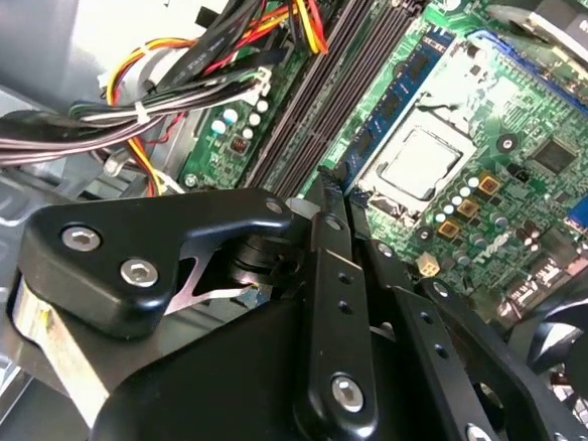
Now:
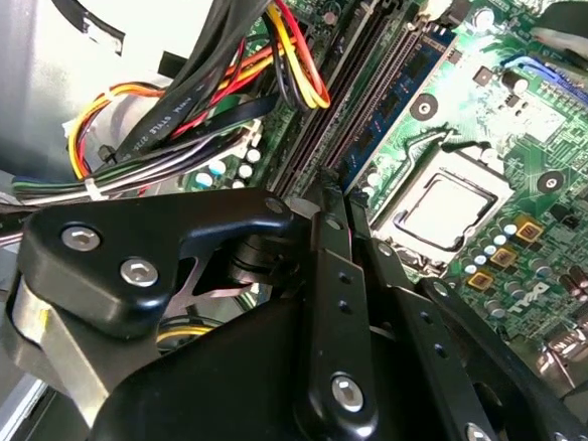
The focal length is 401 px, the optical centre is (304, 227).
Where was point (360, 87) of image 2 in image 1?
[352, 53]
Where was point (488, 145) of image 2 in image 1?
[456, 108]
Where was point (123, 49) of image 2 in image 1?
[170, 2]
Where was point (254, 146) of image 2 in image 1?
[263, 96]
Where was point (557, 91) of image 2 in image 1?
[511, 63]
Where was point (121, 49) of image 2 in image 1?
[168, 2]
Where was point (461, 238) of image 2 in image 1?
[433, 189]
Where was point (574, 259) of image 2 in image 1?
[527, 214]
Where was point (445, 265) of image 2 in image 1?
[419, 214]
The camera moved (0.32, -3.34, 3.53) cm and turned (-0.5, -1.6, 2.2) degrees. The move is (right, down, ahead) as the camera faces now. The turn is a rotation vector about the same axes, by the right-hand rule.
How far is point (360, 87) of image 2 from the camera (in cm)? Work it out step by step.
In image 1: (352, 53)
Lens distortion: small
Corrected for the turn = (352, 53) rotated by (0.5, 1.6, -2.2) degrees = (357, 46)
Parallax in y = 46 - 87 = -41 px
Pixels from centre = 46 - 227 = -181 px
Depth = (focal length · move down - pixels from centre · move ahead) / parallax = (401 · (-3.34) - (-181) · 3.53) / (-41) = (-1339.34 - (-638.93)) / (-41) = -700.41 / (-41) = 17.1 cm
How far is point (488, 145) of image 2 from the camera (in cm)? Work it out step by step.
In image 1: (456, 108)
Lens distortion: small
Corrected for the turn = (456, 108) rotated by (0.5, 1.6, -2.2) degrees = (465, 97)
Parallax in y = 97 - 145 = -48 px
Pixels from centre = 97 - 227 = -130 px
Depth = (focal length · move down - pixels from centre · move ahead) / parallax = (401 · (-3.34) - (-130) · 3.53) / (-48) = (-1339.34 - (-458.9)) / (-48) = -880.44 / (-48) = 18.3 cm
